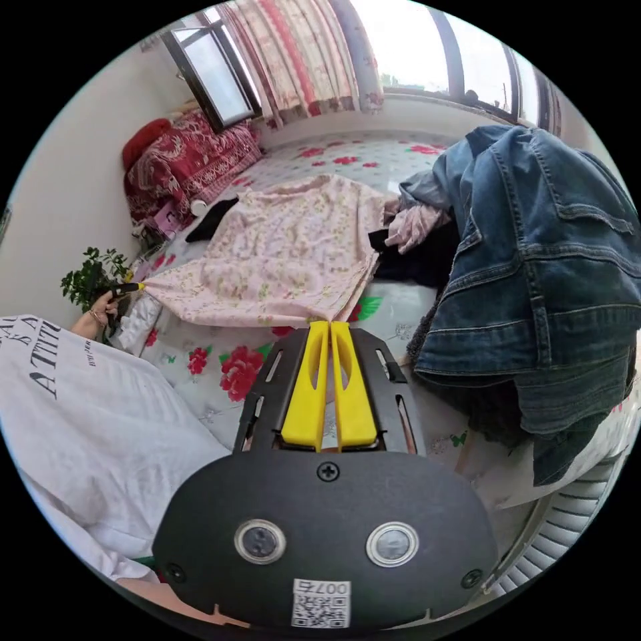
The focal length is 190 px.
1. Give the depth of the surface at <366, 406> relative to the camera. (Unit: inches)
Somewhere near 2.7 in.
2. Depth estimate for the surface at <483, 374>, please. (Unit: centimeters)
13.5 cm or so.
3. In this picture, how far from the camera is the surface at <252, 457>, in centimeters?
It's 4.8 cm away.
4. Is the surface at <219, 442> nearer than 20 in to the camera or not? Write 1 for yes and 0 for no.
1
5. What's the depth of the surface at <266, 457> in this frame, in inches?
Depth: 1.9 in.
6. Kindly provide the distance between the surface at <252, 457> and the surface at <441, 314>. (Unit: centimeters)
Around 20.2 cm.
